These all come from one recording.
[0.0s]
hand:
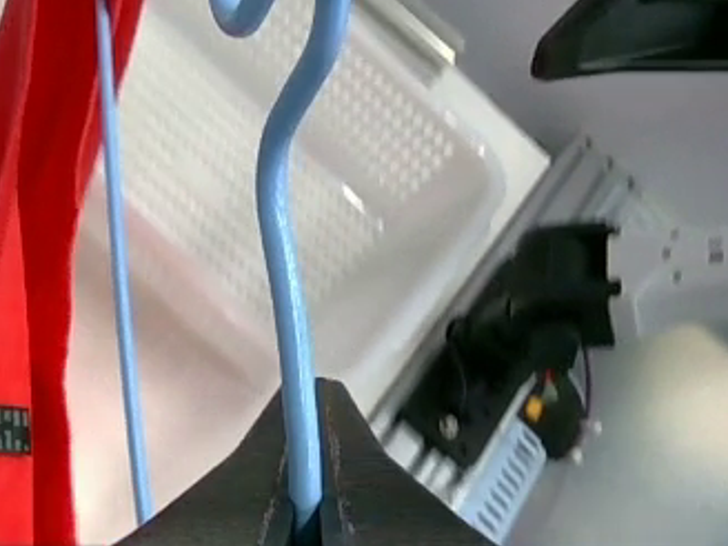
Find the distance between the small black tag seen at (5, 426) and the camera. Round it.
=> Estimated at 28 cm.
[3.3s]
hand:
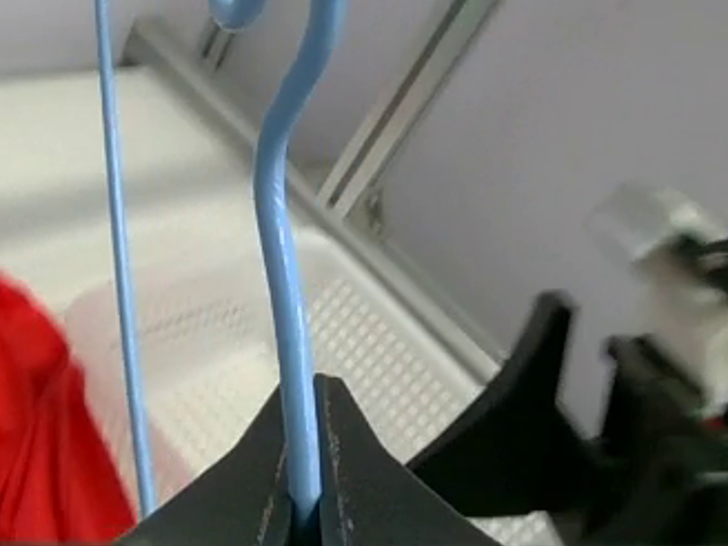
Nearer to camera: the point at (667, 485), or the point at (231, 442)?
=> The point at (667, 485) is nearer the lens.
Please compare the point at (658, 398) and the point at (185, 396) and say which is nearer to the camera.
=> It looks like the point at (658, 398) is nearer.
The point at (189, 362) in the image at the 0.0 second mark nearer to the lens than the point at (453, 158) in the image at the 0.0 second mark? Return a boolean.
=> true
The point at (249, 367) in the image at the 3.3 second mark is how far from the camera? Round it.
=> The camera is 71 cm from the point at (249, 367) in the image at the 3.3 second mark.
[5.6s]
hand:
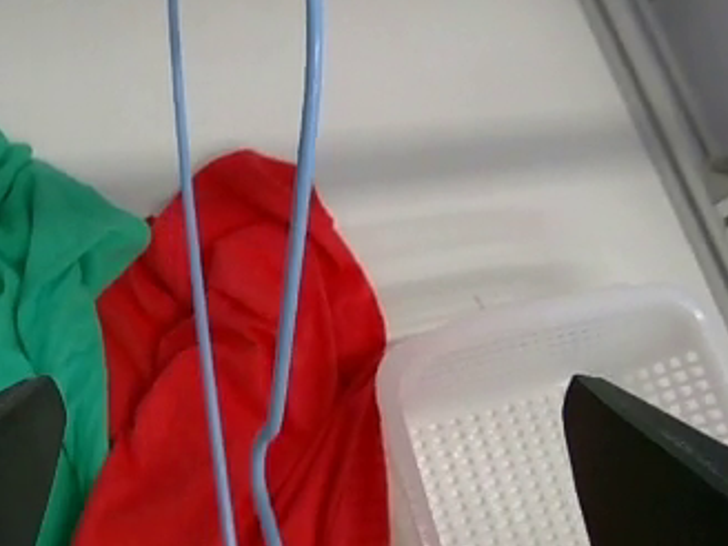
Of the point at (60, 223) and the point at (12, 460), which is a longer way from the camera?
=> The point at (60, 223) sits farther back.
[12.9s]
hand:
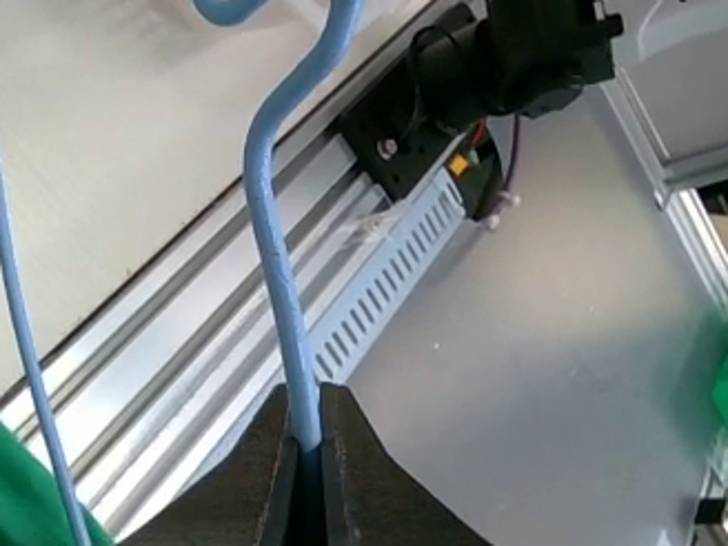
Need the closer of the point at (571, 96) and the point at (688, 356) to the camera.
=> the point at (571, 96)
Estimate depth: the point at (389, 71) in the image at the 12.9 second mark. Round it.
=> Approximately 60 cm.
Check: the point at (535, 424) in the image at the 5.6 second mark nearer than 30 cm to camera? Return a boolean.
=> false
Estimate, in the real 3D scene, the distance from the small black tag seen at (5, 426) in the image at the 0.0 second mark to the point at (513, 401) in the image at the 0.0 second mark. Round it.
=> About 48 cm apart.
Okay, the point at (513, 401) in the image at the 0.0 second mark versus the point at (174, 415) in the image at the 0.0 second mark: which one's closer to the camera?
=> I'd say the point at (174, 415) in the image at the 0.0 second mark.
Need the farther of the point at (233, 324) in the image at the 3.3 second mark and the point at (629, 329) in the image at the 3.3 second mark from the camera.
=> Farther: the point at (629, 329) in the image at the 3.3 second mark
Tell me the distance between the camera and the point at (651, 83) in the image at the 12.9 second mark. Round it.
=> About 88 cm.
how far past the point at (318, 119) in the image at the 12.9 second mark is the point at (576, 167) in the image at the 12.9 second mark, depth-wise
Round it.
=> That's about 23 cm.
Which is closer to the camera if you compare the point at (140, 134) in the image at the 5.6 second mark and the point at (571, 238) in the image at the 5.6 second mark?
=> The point at (140, 134) in the image at the 5.6 second mark, I think.
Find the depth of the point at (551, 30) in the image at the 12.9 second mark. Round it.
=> Roughly 52 cm.
